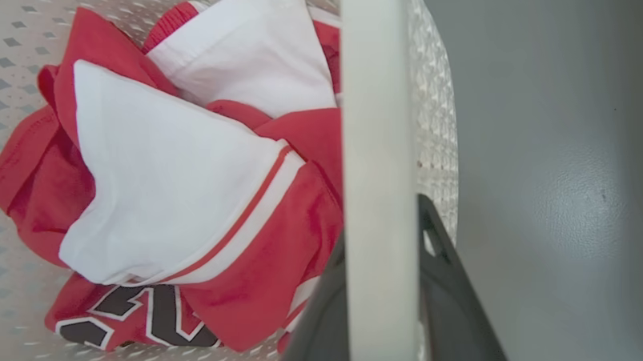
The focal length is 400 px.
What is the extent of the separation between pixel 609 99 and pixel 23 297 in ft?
1.174

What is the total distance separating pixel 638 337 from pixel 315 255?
0.181 m

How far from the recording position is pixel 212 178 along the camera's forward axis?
7.50 inches

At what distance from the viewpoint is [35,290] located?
263 millimetres

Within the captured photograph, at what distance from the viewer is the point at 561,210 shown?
0.200m

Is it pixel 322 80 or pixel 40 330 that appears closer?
pixel 322 80

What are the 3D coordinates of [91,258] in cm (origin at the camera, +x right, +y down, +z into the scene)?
(-12.1, 4.2, 22.7)

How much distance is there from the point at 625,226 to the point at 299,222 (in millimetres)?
171

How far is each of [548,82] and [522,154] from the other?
0.042m

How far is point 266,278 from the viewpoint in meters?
0.198

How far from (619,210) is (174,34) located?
244mm

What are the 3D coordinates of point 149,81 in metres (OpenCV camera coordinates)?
(-0.082, -0.048, 0.200)

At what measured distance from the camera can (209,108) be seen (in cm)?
20.5

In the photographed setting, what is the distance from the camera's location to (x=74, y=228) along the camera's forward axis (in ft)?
0.748

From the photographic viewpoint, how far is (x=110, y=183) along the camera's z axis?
21.1cm

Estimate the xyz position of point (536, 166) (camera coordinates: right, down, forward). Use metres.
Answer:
(0.120, -0.008, 0.204)

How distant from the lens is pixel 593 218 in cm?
19.3

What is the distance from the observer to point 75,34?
0.667ft

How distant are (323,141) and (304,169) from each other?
0.019 meters

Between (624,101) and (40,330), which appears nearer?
(624,101)
